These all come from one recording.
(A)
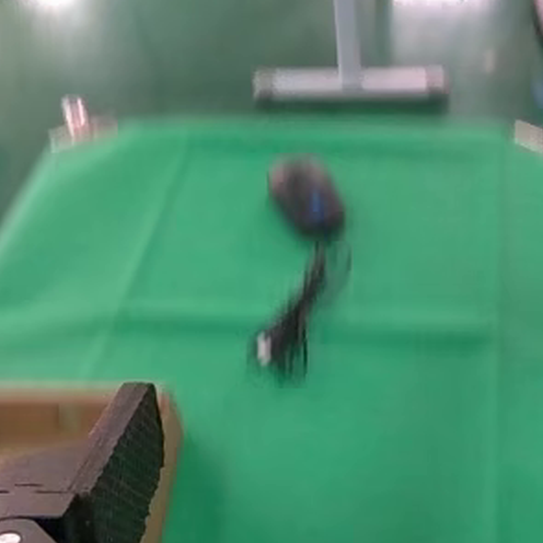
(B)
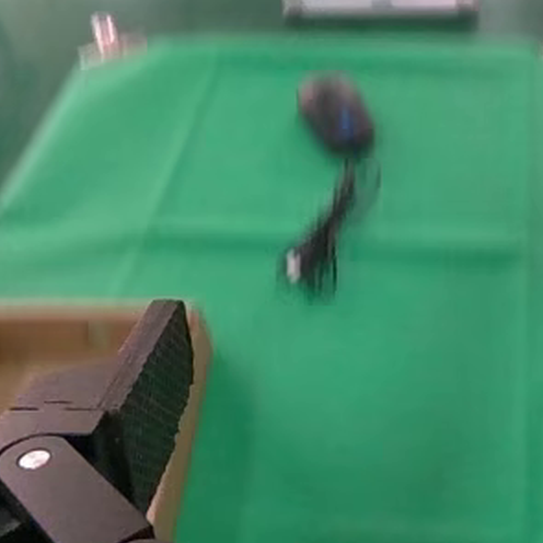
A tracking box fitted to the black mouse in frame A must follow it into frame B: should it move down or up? Up
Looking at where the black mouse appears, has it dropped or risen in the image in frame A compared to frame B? Dropped
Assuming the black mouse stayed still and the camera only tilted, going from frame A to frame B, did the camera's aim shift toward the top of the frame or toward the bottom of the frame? Toward the bottom of the frame
